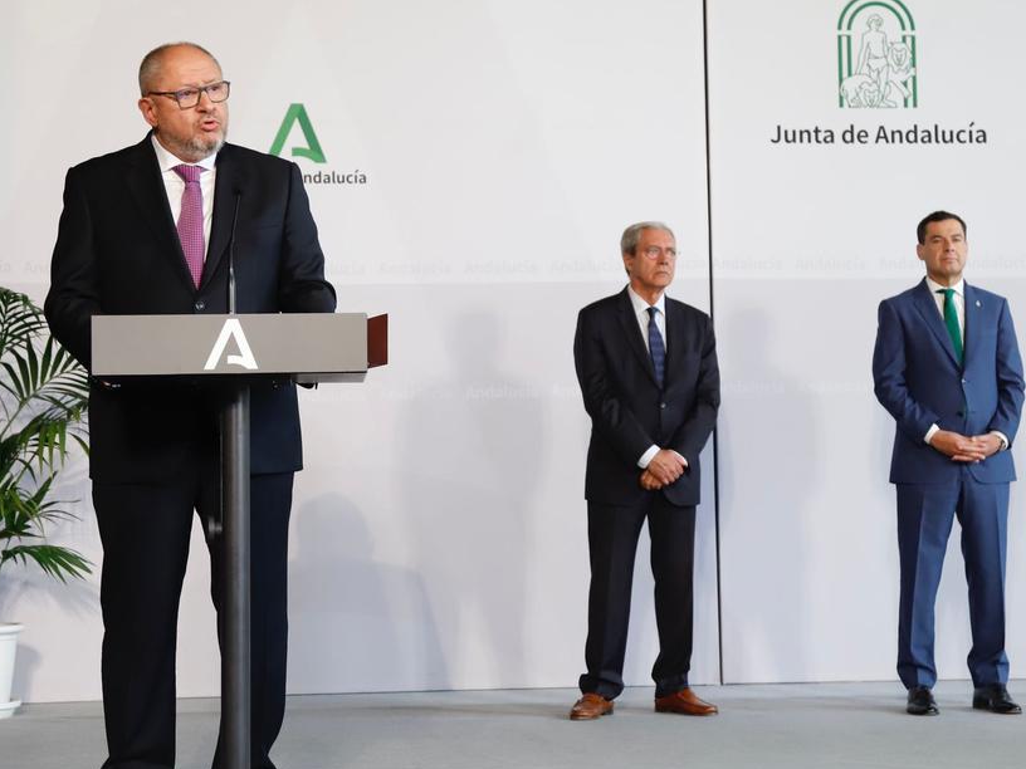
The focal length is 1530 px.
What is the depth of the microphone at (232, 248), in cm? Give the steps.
Edge pixels: (237, 199), (235, 314)
Real span across the line of sight: about 20.6 cm
Span in the image = sqrt((237 - 235)^2 + (314 - 199)^2) = 115 px
Depth = focal length * real span / span in the image = 1530 * 20.6 / 115 = 274.1 cm
